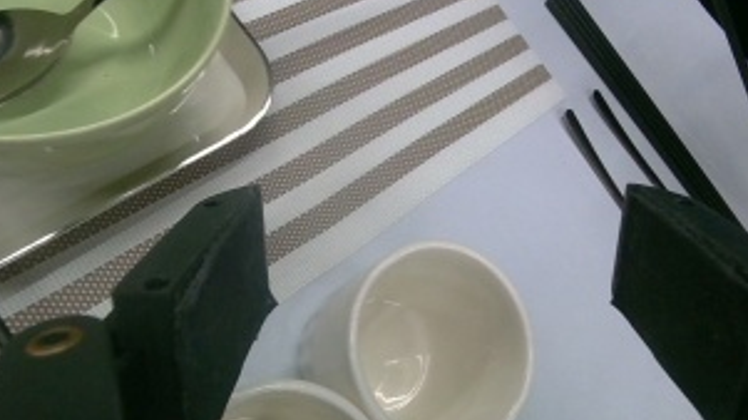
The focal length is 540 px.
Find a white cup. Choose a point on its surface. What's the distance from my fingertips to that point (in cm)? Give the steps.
Where the fingertips would meet: pixel (437, 221), depth ≈ 11.4 cm
White cup: pixel (418, 344), depth ≈ 22.2 cm
Ahead = object depth - fingertip depth = 22.2 - 11.4 = 10.8 cm
Right of the fingertips ≈ 0.2 cm
Down from the fingertips ≈ 5.8 cm
Total distance = sqrt(ahead^2 + right^2 + down^2) = sqrt(10.8^2 + 0.2^2 + 5.8^2) = 12.3 cm
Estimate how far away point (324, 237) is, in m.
0.230
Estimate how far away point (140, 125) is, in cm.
15.4
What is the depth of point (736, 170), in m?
0.366
